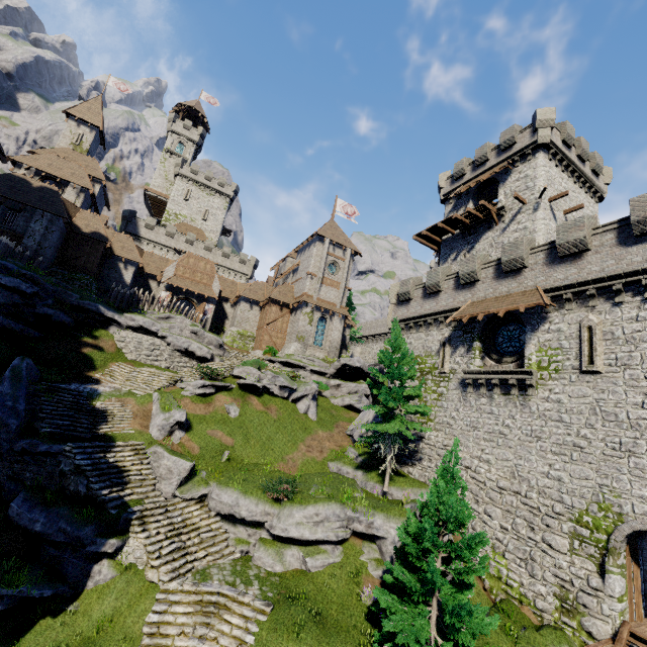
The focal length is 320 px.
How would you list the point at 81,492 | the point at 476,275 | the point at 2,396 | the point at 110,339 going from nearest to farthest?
1. the point at 81,492
2. the point at 2,396
3. the point at 476,275
4. the point at 110,339

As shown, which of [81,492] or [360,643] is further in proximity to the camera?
[81,492]

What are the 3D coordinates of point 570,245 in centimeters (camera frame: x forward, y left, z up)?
(1642, -1255, 398)

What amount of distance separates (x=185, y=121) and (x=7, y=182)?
147 feet

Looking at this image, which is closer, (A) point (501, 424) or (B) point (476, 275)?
(A) point (501, 424)

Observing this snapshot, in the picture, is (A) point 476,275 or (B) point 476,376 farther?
(A) point 476,275

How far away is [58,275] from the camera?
29344 mm

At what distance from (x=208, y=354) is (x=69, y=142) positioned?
1318 inches

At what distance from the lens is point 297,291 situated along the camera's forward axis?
4153cm

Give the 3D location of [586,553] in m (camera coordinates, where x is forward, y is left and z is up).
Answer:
(13.29, -10.82, -9.45)

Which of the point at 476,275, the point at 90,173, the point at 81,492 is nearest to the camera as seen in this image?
the point at 81,492

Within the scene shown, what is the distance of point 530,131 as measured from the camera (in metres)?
27.4

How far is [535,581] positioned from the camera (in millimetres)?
13969

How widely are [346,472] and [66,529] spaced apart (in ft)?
47.8

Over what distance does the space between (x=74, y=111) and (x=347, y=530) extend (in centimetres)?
5399

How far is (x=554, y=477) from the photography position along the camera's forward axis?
15.0 m

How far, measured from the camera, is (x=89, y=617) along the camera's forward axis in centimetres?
1159

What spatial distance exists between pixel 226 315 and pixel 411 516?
117 ft

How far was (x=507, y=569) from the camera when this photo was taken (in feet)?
48.7

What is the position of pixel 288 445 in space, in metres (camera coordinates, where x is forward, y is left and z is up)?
(23.50, 2.53, -8.85)

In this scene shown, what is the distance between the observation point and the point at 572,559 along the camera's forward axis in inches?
535

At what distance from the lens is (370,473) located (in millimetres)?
20703

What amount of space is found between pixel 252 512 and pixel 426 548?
8.81 metres
